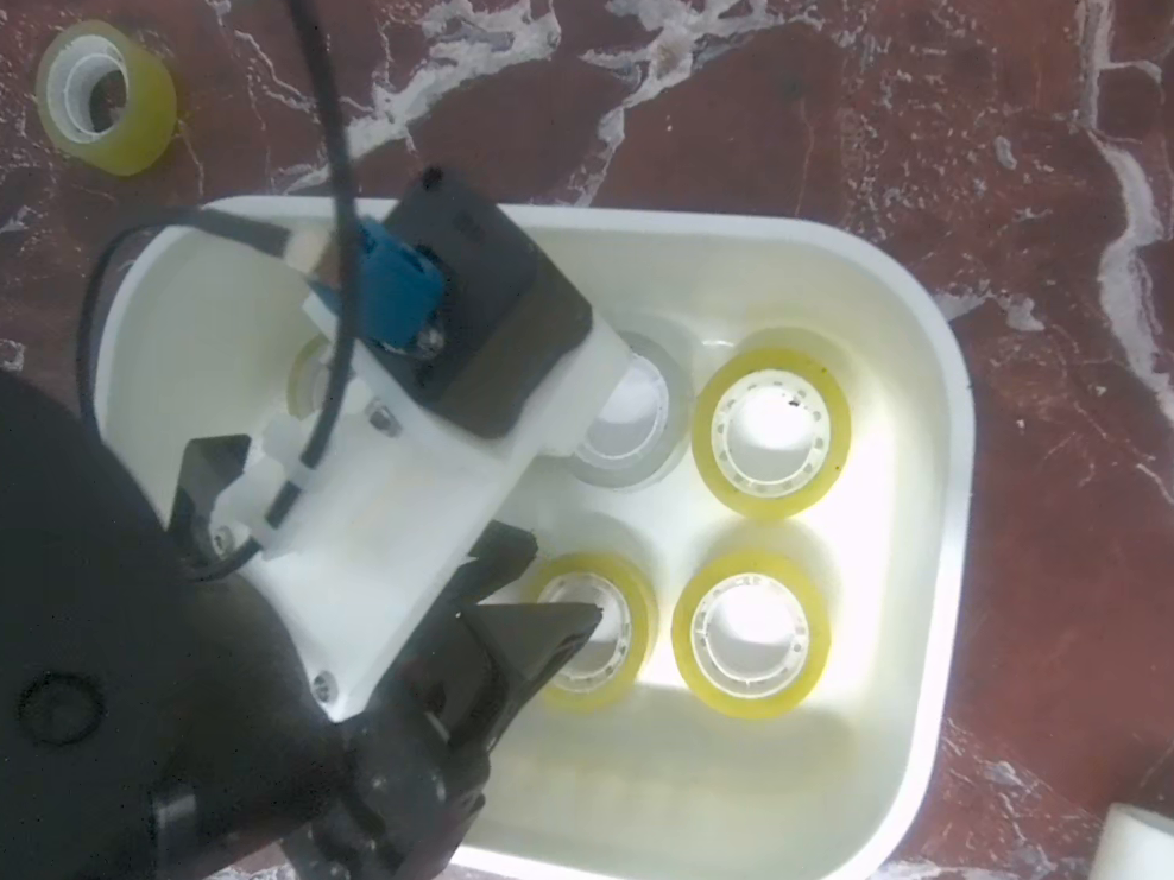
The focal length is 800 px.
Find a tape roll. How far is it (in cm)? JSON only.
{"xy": [100, 84], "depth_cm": 30.9}
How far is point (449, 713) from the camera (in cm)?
16.8
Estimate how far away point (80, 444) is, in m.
0.083
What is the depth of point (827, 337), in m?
0.245
